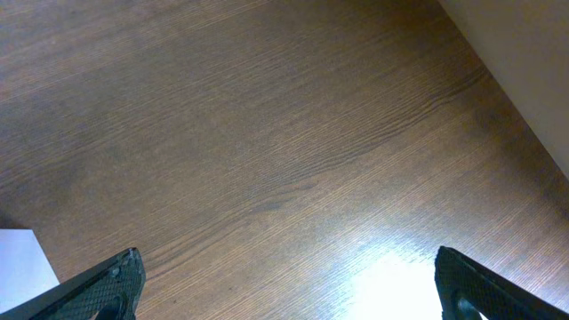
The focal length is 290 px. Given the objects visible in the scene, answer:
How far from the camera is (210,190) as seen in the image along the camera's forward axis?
1.182 feet

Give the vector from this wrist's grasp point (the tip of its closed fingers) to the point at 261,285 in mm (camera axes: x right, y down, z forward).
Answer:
(-24, 116, 248)

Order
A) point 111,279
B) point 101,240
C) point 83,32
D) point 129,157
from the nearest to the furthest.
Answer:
point 111,279
point 101,240
point 129,157
point 83,32

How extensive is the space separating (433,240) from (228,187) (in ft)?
0.942

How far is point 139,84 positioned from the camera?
1.243 ft

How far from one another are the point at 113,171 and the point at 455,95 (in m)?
0.510

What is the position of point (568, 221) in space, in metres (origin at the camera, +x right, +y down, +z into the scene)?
(0.437, 0.096, 0.437)

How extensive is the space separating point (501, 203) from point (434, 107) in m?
0.173

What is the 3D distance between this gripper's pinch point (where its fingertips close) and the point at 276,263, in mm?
273

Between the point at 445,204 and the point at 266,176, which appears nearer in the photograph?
the point at 266,176

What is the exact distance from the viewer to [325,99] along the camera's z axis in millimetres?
419

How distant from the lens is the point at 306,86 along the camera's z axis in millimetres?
419

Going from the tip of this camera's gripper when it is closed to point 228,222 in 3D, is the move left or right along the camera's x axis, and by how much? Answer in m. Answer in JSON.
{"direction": "left", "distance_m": 0.066}

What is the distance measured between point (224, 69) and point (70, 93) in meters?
0.196

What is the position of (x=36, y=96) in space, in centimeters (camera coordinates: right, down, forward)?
(-30.4, -7.8, 35.4)

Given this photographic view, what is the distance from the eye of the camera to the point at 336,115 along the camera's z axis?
0.416 meters

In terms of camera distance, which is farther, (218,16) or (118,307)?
(218,16)

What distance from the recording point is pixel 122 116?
36.5 centimetres

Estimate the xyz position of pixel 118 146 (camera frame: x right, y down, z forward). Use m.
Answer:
(-0.202, -0.016, 0.355)

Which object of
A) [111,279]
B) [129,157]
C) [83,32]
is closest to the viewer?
[111,279]

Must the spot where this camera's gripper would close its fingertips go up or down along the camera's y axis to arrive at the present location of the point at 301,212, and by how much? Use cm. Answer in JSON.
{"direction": "down", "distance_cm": 3.3}

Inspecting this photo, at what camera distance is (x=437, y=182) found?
16.37 inches

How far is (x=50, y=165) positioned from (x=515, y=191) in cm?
63.7

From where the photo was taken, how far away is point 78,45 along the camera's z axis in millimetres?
378

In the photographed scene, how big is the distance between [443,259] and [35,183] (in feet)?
1.352

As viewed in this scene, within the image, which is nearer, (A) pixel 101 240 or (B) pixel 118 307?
(B) pixel 118 307

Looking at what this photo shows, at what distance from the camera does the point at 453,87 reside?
1.522 feet
